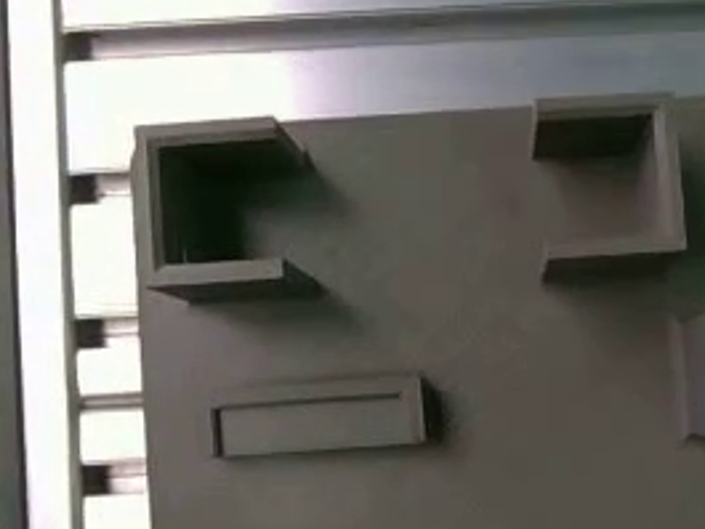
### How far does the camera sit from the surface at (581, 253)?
0.238 meters

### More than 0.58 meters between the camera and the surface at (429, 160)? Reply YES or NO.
NO

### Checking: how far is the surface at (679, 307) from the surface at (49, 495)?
0.177 meters

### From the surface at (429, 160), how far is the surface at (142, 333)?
0.089 meters

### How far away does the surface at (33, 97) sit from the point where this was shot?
0.310 meters

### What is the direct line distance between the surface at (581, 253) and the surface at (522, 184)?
0.047 meters

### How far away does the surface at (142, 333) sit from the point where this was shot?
0.292 meters

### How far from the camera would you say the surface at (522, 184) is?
0.281 meters

